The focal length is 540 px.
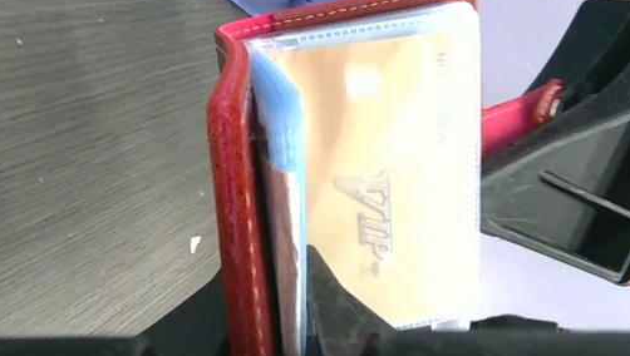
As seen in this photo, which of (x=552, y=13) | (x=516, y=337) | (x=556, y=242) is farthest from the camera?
(x=552, y=13)

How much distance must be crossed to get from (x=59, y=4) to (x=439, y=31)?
6.32 inches

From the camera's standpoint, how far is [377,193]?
0.480ft

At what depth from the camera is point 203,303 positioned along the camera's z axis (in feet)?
0.311

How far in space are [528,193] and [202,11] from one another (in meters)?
0.206

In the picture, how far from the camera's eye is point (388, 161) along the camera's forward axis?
145 millimetres

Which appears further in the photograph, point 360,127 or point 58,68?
point 58,68

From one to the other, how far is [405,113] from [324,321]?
2.81 inches

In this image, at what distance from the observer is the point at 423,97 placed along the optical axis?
143 mm

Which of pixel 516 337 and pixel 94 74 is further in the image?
pixel 94 74

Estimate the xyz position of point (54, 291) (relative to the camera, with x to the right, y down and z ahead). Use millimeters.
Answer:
(-103, 45, 208)

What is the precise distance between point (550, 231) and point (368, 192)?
0.278 feet

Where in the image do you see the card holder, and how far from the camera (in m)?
(231, 197), 0.076 m

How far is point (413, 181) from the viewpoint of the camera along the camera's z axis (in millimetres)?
149

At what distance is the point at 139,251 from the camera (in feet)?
0.820

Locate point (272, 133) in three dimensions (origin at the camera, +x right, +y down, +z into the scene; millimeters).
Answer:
(-6, -6, 77)

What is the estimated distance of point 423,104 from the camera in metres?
0.144

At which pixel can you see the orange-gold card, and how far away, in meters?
(394,184), 0.147 meters

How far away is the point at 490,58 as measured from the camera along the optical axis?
2.293ft
